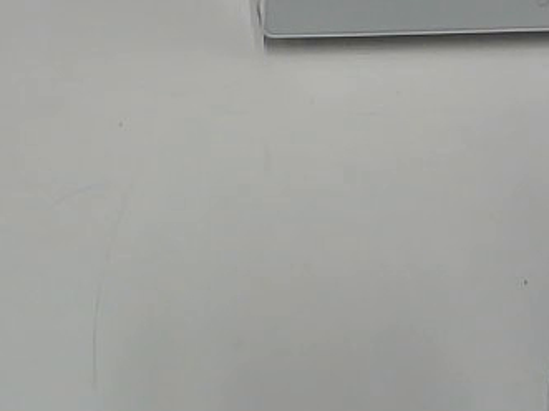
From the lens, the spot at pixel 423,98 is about 519 millimeters away.
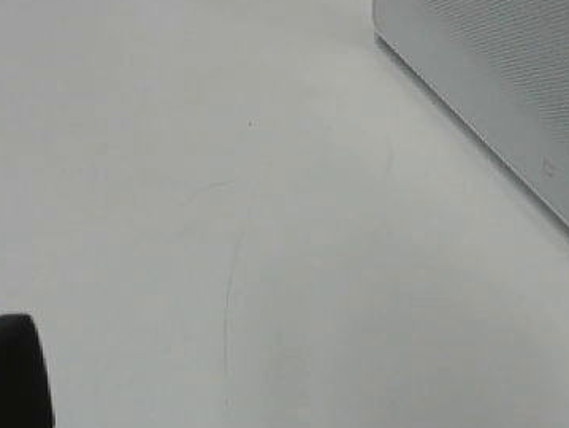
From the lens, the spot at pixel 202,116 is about 513 millimeters away.
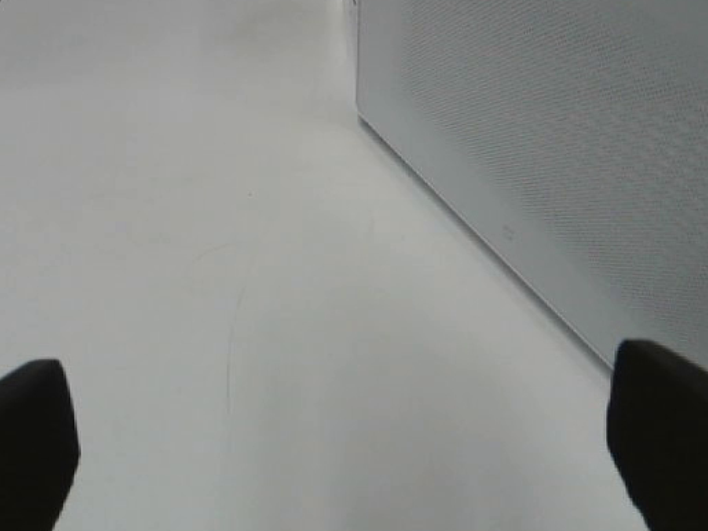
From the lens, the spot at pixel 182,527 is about 351 millimeters away.
